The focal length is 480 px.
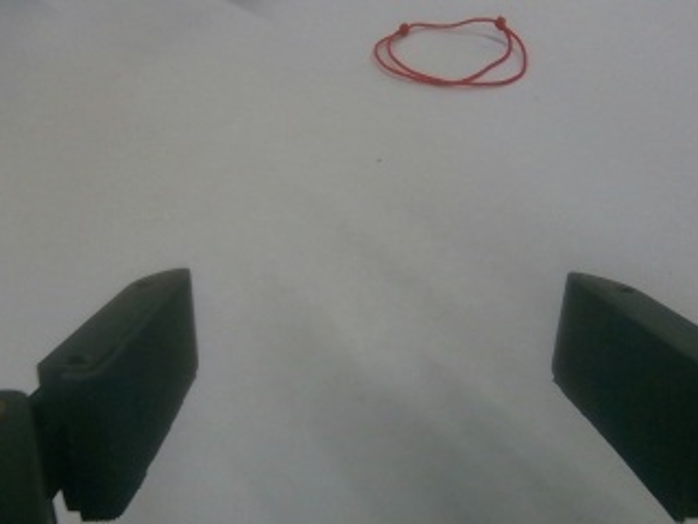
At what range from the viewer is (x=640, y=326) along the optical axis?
7.7cm

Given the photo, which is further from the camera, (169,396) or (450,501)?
(450,501)

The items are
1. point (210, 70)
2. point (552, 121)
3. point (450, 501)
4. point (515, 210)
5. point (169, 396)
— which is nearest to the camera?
point (169, 396)

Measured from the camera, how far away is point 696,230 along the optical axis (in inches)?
6.47

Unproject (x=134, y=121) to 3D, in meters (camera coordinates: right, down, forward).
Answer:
(-0.093, -0.061, 0.201)

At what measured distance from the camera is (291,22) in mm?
237

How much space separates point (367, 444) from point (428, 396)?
22mm

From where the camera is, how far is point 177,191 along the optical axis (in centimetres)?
17.9

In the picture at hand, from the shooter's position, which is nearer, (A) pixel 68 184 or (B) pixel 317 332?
(B) pixel 317 332

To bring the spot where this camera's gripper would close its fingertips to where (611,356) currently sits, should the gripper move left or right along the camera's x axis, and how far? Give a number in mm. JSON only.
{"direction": "right", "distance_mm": 41}

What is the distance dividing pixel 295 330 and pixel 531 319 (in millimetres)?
72

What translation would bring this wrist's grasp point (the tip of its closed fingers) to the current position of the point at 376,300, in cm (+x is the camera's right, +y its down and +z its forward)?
(0.4, 0.6, 3.9)

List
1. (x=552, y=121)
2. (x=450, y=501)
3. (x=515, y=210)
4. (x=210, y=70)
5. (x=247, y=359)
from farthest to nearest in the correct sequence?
1. (x=210, y=70)
2. (x=552, y=121)
3. (x=515, y=210)
4. (x=247, y=359)
5. (x=450, y=501)

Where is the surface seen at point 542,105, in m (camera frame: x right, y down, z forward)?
(0.080, -0.065, 0.200)

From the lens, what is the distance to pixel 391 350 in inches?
5.62

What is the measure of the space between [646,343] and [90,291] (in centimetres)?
15.6

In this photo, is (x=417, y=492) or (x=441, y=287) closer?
(x=417, y=492)

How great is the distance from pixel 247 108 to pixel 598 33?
6.59 inches

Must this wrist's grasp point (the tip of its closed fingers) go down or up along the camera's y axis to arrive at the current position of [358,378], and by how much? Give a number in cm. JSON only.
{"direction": "down", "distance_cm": 2.7}

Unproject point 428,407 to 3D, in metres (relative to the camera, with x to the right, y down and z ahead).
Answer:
(0.022, 0.041, 0.133)

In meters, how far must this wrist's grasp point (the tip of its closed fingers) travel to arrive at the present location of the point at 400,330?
0.038

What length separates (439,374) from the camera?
0.139 m

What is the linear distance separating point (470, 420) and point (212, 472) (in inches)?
2.80

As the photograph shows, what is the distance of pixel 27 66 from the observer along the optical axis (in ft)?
0.740

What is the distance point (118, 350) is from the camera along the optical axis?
2.63 inches

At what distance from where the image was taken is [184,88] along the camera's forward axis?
0.212m

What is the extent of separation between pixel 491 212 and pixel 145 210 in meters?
0.127
